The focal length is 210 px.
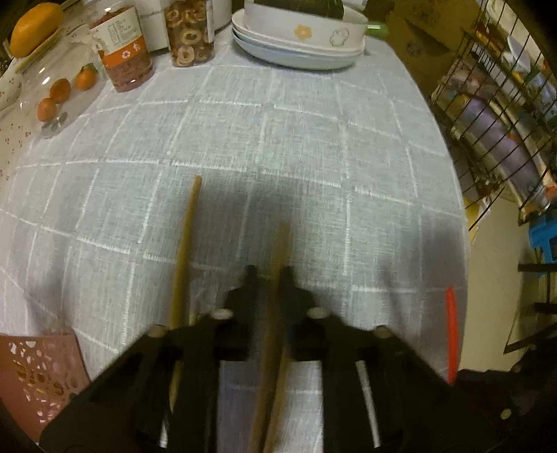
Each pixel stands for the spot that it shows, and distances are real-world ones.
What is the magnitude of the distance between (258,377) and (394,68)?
42.4cm

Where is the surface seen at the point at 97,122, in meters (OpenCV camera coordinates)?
(-0.189, -0.108, 0.161)

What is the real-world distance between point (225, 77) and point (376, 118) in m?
0.164

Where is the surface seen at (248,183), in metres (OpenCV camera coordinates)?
(-0.014, -0.025, 0.147)

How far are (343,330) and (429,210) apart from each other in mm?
151

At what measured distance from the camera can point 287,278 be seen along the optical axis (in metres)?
0.108

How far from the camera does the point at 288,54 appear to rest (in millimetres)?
173

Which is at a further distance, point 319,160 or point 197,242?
point 319,160

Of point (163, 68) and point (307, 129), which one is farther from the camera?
point (163, 68)

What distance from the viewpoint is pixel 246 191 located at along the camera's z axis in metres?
0.145

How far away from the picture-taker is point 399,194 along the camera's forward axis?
0.154m

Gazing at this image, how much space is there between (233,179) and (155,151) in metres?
0.073

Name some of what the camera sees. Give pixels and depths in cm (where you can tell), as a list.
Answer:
- wire rack (504, 122)
- bowl (299, 38): 15.4 cm
- pink perforated utensil holder (31, 376)

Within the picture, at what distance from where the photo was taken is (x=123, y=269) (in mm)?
119

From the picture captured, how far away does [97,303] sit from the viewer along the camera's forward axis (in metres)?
0.108

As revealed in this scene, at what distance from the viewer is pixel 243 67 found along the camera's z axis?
197 millimetres

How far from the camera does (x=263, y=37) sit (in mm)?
162
